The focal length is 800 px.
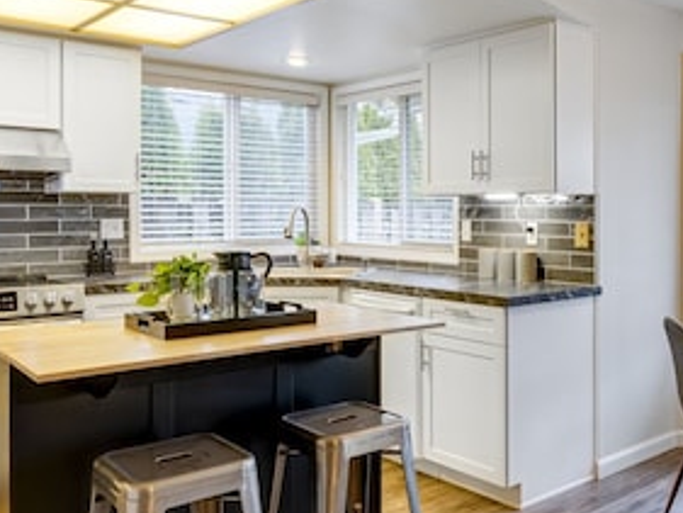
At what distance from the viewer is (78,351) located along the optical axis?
2266 millimetres

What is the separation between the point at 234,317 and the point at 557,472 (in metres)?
1.88

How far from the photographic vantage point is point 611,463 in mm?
3848

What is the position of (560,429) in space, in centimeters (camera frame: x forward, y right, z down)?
(364, 104, 82)

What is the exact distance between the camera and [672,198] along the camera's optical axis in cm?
419

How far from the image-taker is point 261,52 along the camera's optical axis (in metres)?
4.68

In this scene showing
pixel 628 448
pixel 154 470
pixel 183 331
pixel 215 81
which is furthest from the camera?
pixel 215 81

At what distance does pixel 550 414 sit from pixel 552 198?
116cm

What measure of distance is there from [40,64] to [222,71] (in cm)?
129

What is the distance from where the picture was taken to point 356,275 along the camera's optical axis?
4658 mm

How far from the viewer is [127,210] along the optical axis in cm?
495

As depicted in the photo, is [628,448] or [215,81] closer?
[628,448]

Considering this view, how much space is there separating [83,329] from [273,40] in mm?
2180

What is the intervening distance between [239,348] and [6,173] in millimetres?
2803

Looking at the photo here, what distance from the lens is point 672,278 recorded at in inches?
166

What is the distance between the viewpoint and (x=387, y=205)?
17.8ft

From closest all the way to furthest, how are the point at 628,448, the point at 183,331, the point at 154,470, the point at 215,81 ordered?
the point at 154,470 → the point at 183,331 → the point at 628,448 → the point at 215,81

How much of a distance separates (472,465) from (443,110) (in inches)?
73.5

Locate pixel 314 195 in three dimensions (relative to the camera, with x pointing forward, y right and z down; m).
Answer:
(5.83, -0.16, -0.43)

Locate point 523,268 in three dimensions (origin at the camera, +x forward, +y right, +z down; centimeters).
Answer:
(408, 96, 6)

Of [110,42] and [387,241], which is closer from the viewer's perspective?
[110,42]

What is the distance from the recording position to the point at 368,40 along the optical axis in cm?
426

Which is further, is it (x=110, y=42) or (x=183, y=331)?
(x=110, y=42)
